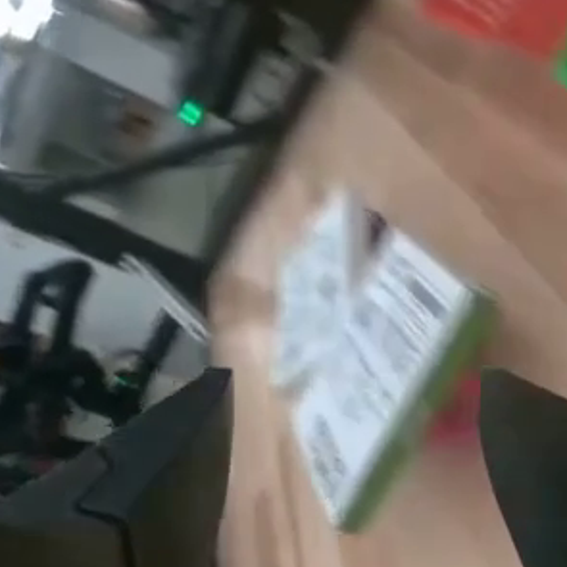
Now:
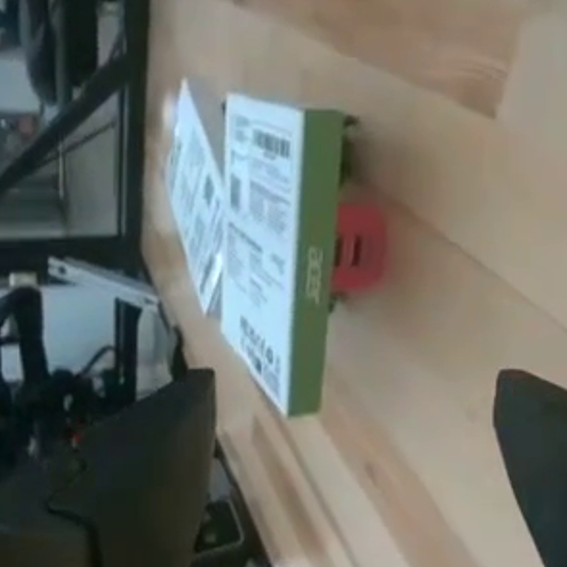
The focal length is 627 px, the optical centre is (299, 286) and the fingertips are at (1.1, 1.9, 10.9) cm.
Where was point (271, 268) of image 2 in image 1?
[378, 398]
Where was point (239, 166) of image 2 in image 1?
[381, 294]
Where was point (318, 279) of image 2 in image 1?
[415, 427]
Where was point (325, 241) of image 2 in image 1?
[436, 399]
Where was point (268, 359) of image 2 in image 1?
[333, 467]
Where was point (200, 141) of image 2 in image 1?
[339, 243]
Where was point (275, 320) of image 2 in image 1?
[360, 440]
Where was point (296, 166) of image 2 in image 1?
[443, 333]
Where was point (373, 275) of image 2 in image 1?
[459, 444]
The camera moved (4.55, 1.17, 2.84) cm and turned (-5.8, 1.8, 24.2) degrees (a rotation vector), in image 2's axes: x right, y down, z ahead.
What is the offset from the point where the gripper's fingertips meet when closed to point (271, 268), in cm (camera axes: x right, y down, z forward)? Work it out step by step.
Same point in image 1: (378, 398)
Lens distortion: small
Without the rotation = (378, 398) rotated by (5.8, -1.8, -24.2) degrees = (383, 298)
Disparity in x = 383 − 271 = 112 px
Pixels from centre = 383 − 299 = 84 px
Depth = (focal length × move right − pixels from centre × move ahead) / disparity = (627 × 4.55 − 84 × 2.84) / 112 = (2852.85 − 238.56) / 112 = 2614.29 / 112 = 23.3 cm
Right of the camera = (x − centre x) × depth / focal length = (271 − 299) × 23.3 / 627 = -1.0 cm
Down from the camera = (y − centre y) × depth / focal length = (268 − 286) × 23.3 / 627 = -0.7 cm
From the fingertips = (right, down, depth) − fingertips = (-1.0, -0.7, 23.3) − (1.1, 1.9, 10.9) = (-2.1, -2.6, 12.4) cm
If I closed now, would that point be between the fingertips? no
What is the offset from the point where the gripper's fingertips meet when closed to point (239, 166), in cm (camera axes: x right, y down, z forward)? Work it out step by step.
Same point in image 1: (381, 294)
Lens distortion: small
Without the rotation = (381, 294) rotated by (5.8, -1.8, -24.2) degrees = (345, 202)
Disparity in x = 345 − 239 = 106 px
Pixels from centre = 345 − 299 = 46 px
Depth = (focal length × move right − pixels from centre × move ahead) / disparity = (627 × 4.55 − 46 × 2.84) / 106 = (2852.85 − 130.64) / 106 = 2722.21 / 106 = 25.7 cm
Right of the camera = (x − centre x) × depth / focal length = (239 − 299) × 25.7 / 627 = -2.5 cm
Down from the camera = (y − centre y) × depth / focal length = (166 − 286) × 25.7 / 627 = -4.9 cm
From the fingertips = (right, down, depth) − fingertips = (-2.5, -4.9, 25.7) − (1.1, 1.9, 10.9) = (-3.6, -6.8, 14.8) cm
If I closed now, would that point be between the fingertips? no
